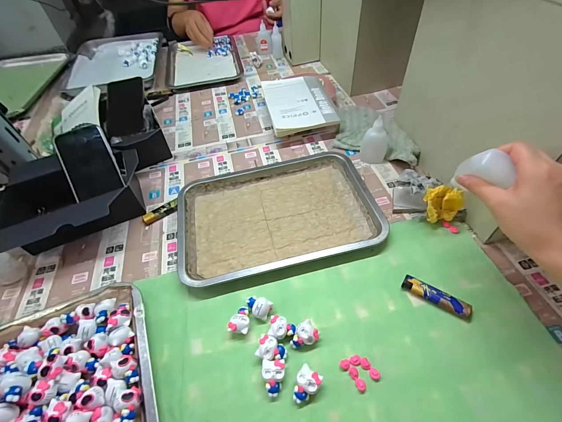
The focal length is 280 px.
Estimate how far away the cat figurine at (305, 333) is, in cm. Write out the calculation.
Opposite edges: (290, 344), (317, 327)
Real size ≈ 3.6 cm
Size in the image = √((317 − 290)² + (344 − 327)²) = 32 px
Depth = focal length × real size / size in the image = 280 × 3.6 / 32 = 31.5 cm
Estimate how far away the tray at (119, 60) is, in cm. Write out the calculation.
Opposite edges: (64, 89), (161, 33)
Real size ≈ 33.6 cm
Size in the image = √((161 − 64)² + (89 − 33)²) = 112 px
Depth = focal length × real size / size in the image = 280 × 33.6 / 112 = 84.0 cm
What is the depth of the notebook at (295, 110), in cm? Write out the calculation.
Opposite edges: (269, 114), (332, 100)
Real size ≈ 14.2 cm
Size in the image = √((332 − 269)² + (114 − 100)²) = 65 px
Depth = focal length × real size / size in the image = 280 × 14.2 / 65 = 61.2 cm
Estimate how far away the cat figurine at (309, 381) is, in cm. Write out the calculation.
Opposite edges: (317, 371), (295, 403)
Real size ≈ 4.1 cm
Size in the image = √((317 − 295)² + (403 − 371)²) = 39 px
Depth = focal length × real size / size in the image = 280 × 4.1 / 39 = 29.4 cm
